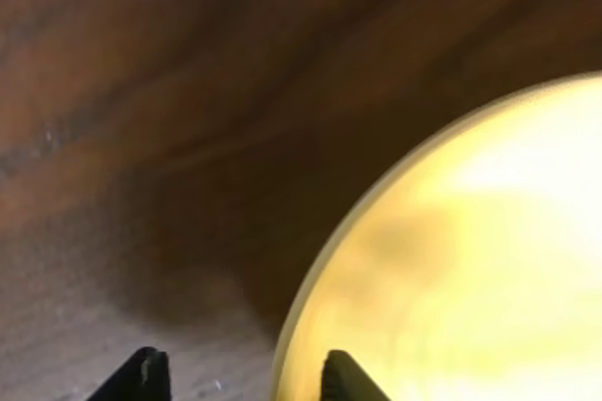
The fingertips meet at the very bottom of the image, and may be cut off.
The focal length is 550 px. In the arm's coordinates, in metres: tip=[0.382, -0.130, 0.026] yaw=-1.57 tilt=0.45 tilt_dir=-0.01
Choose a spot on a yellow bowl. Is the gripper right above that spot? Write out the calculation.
Yellow bowl: pixel (546, 279)
Spot straight below the gripper: (237, 343)
Offset right in the picture ≈ 0.068 m
Offset up in the picture ≈ 0.017 m
Picture right, in the arm's axes = (cos(yaw), sin(yaw)) = (cos(-1.57), sin(-1.57)) = (0.001, -1.000)
Picture up, in the arm's axes = (-sin(yaw), cos(yaw)) = (1.000, 0.001)
Move = offset right × picture right + offset up × picture up = 0.068 × (0.001, -1.000) + 0.017 × (1.000, 0.001) = (0.017, -0.068) m
Target = tip + move = (0.382, -0.130) + (0.017, -0.068) = (0.399, -0.198) m
Distance to move = √(0.017² + (-0.068)²) = 0.070 m
Lined up (within 0.02 m)? 0.070 ≥ 0.02, so no
